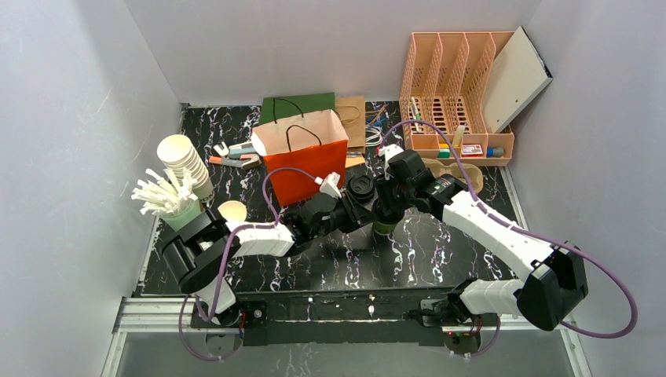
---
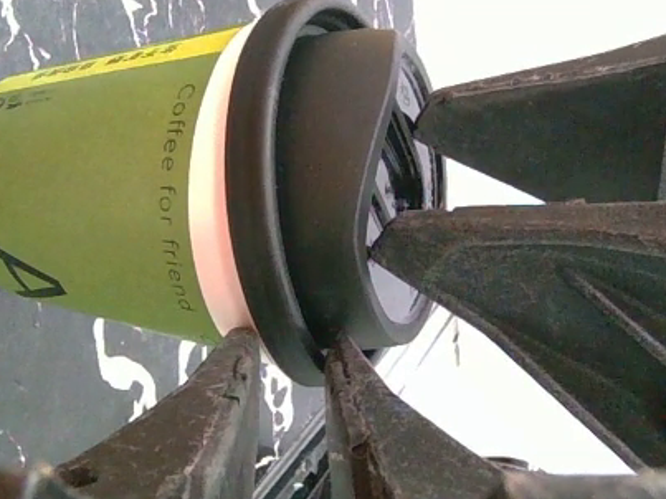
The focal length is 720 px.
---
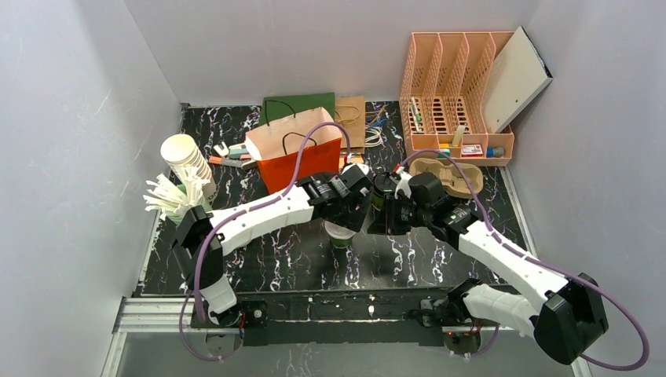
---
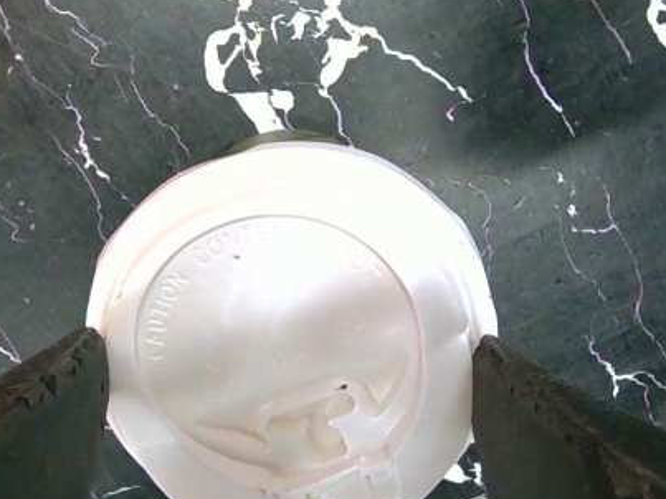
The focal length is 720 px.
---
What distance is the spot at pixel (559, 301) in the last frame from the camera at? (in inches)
10.9
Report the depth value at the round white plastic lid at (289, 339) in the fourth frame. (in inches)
5.7
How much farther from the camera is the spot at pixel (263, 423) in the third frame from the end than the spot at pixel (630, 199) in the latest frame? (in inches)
4.0
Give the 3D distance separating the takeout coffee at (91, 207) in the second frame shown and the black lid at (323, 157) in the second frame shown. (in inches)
2.0
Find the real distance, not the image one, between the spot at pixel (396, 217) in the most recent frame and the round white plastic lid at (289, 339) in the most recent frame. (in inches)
1.3
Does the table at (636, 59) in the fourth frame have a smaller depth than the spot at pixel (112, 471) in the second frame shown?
No.
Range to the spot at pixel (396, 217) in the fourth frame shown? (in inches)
5.7
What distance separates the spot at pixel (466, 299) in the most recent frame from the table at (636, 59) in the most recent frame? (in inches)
5.7
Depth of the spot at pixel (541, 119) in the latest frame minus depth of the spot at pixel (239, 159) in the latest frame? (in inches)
4.4
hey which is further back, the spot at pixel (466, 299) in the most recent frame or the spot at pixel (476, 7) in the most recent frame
spot at pixel (476, 7) in the most recent frame
